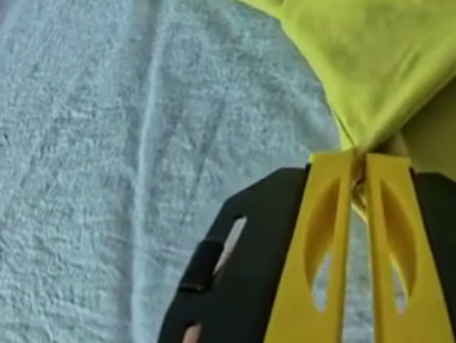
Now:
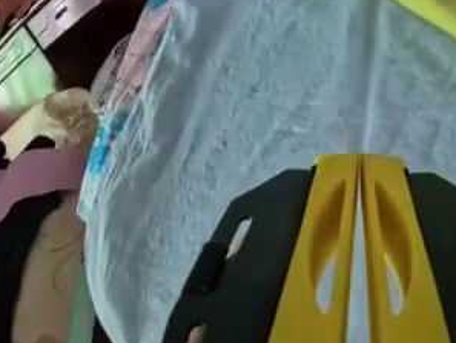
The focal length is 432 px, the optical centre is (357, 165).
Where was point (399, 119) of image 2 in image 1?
[182, 98]
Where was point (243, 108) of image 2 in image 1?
[25, 92]
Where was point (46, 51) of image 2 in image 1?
out of view
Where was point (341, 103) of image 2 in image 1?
[121, 81]
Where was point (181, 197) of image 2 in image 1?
out of view
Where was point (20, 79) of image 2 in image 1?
out of view
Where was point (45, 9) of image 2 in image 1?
out of view
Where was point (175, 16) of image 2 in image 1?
out of view
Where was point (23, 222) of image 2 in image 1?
out of view
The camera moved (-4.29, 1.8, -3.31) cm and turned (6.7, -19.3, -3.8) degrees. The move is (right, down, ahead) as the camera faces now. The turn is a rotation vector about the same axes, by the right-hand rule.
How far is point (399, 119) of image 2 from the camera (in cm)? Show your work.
In image 1: (182, 98)
Lens distortion: too large to triangulate
Estimated depth ≈ 28.7 cm
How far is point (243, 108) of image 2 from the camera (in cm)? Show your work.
In image 1: (25, 92)
Lens distortion: too large to triangulate
Estimated depth ≈ 37.1 cm
